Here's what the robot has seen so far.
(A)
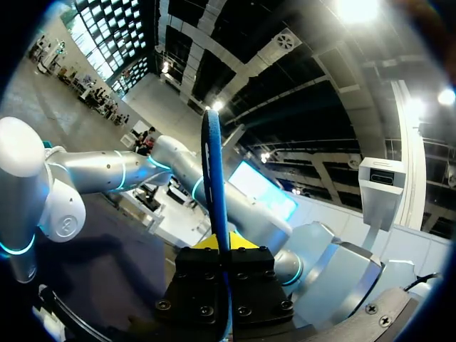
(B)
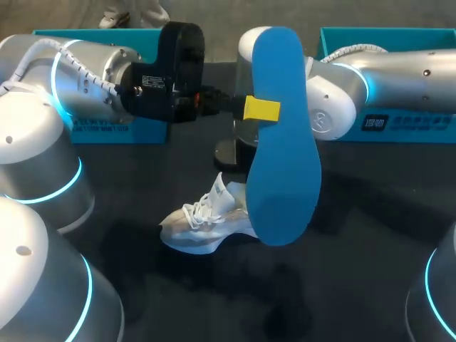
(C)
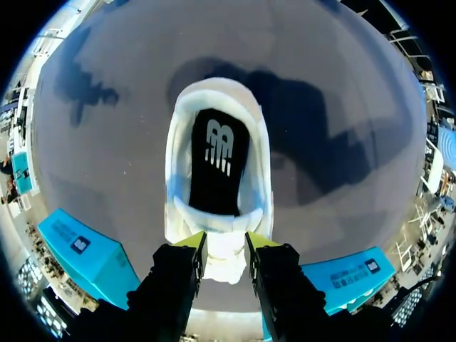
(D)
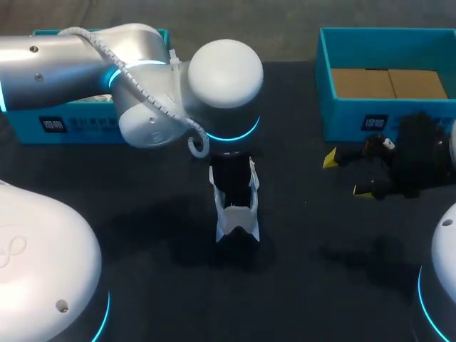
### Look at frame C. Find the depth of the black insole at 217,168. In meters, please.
0.16 m

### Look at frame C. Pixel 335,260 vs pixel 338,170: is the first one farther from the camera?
yes

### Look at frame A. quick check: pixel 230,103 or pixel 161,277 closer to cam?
pixel 161,277

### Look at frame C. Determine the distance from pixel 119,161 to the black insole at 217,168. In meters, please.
0.18 m

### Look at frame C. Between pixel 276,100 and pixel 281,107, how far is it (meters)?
0.01 m

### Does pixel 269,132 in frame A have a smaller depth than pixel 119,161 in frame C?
no

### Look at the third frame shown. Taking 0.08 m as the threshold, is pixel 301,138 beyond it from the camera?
yes

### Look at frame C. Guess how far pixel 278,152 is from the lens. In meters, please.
0.19 m

